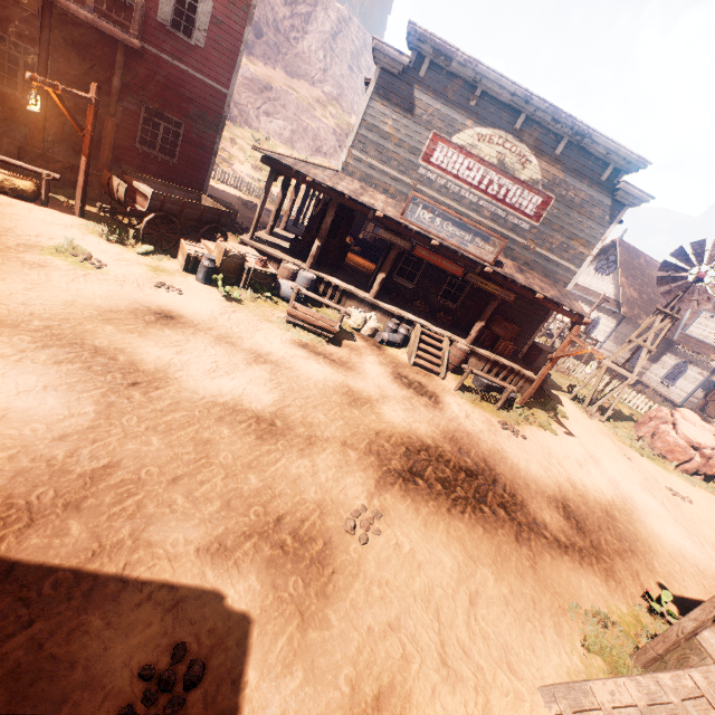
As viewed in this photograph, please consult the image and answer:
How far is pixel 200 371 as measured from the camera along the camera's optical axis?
6.57 metres

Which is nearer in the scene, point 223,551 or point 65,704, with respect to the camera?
point 65,704

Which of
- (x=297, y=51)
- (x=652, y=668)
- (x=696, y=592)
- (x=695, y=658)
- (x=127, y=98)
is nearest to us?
(x=695, y=658)

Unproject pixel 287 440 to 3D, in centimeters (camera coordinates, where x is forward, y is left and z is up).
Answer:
(601, 117, -140)

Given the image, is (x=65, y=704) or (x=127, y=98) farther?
(x=127, y=98)

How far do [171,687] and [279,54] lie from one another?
74.8 meters

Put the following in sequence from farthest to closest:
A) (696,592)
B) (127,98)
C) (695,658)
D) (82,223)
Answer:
(127,98), (82,223), (696,592), (695,658)

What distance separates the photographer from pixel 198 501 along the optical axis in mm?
4367

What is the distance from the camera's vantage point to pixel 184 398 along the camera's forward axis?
19.0ft

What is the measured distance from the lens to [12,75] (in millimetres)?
17281

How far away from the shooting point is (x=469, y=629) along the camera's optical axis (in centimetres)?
450

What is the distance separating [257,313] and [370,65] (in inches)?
3231

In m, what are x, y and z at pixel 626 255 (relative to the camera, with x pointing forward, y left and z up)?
(30.58, -22.98, 8.74)

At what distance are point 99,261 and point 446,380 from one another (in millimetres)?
10204

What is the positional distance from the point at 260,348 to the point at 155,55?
12.2 metres

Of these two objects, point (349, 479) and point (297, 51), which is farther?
point (297, 51)

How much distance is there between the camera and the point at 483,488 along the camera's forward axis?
7375mm

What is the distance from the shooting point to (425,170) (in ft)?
41.9

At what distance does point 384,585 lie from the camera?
4.48 metres

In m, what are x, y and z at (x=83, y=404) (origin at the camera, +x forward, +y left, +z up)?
(4.84, 3.71, -0.64)

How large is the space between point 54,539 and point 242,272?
27.9 feet

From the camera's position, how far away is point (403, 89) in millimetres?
11859

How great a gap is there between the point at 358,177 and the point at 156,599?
13170mm
